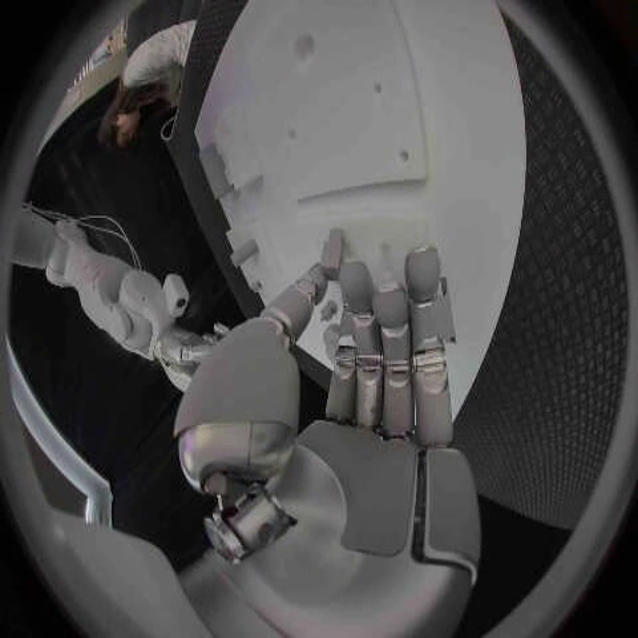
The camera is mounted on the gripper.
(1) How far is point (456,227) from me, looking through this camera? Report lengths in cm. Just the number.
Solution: 7.8
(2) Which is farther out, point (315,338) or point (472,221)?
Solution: point (315,338)
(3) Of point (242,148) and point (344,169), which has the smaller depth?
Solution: point (344,169)
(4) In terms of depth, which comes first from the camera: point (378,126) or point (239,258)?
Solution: point (378,126)
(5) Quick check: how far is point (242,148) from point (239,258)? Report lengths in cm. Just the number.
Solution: 10.5
